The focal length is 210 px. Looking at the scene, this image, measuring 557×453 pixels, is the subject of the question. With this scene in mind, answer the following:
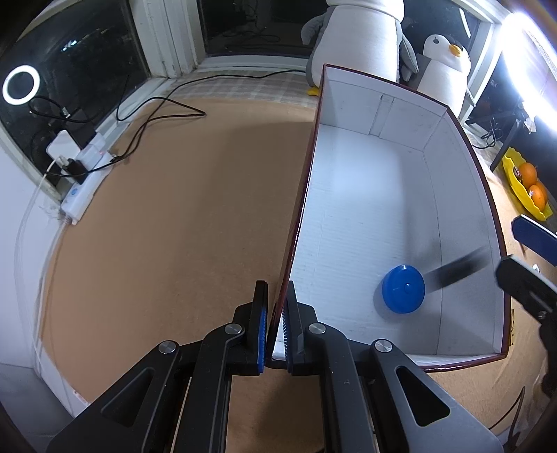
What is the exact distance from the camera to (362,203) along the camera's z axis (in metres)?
0.23

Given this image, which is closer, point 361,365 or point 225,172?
point 361,365

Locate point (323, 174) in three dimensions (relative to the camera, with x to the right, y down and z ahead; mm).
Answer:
(60, -70, 248)

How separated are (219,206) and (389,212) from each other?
0.20 meters

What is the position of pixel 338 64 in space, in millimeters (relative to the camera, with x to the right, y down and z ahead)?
(107, -279, 267)

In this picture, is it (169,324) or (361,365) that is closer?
(361,365)

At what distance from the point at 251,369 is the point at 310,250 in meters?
0.15

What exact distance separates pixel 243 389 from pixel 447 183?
1.095 feet

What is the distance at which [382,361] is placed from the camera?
57 millimetres

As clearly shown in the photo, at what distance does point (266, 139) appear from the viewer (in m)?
0.28

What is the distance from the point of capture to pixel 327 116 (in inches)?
10.98

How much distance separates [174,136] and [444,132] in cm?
40.9

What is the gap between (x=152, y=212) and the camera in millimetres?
233

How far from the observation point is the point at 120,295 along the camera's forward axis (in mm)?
189

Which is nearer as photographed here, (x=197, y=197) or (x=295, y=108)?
(x=197, y=197)

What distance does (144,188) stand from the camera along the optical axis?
0.817ft

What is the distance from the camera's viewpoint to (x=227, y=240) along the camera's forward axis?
21.7cm

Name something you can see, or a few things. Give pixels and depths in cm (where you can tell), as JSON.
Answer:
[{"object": "white power strip", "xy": [85, 191]}, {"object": "tan cork-like tabletop", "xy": [166, 244], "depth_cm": 21.5}, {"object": "yellow bowl", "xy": [522, 194]}]
